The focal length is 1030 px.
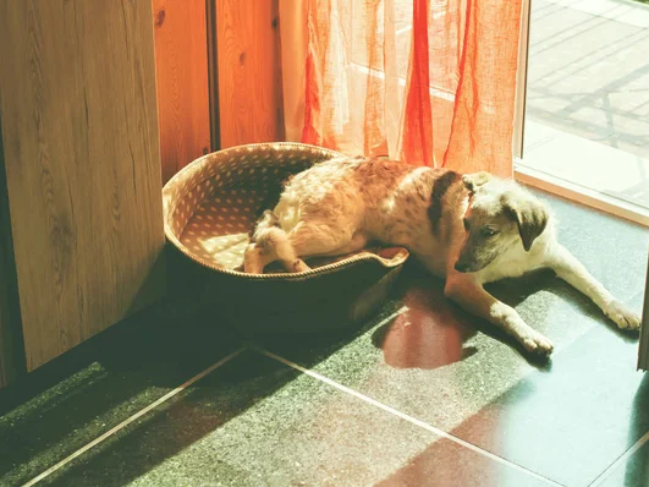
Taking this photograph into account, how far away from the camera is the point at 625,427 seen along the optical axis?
9.11ft

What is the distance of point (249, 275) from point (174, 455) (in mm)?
586

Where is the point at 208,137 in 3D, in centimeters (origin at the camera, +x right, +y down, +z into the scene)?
(-42, -39, 378)

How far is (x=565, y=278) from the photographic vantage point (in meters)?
3.44

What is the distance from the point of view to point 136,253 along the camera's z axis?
3.04m

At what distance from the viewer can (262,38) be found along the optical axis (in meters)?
3.87

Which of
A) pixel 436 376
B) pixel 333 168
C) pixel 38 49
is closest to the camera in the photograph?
pixel 38 49

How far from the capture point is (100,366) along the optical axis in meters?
3.05

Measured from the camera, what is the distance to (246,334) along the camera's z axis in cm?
317

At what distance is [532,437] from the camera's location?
2.75m

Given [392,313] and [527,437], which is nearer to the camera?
[527,437]

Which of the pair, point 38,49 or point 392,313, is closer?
point 38,49

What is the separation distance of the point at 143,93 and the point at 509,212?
116 centimetres

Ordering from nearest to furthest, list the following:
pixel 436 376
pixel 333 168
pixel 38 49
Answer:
pixel 38 49
pixel 436 376
pixel 333 168

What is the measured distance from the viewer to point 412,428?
9.15 feet

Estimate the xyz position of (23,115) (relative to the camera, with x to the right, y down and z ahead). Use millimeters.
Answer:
(-745, -317, 2570)

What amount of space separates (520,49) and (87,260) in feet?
5.79

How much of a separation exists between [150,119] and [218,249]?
695mm

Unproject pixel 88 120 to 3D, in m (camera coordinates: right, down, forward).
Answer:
(-0.63, -0.33, 2.76)

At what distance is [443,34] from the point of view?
3573 mm

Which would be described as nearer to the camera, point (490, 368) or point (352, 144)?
point (490, 368)

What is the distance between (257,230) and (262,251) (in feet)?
0.73

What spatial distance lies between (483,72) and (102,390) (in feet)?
5.41
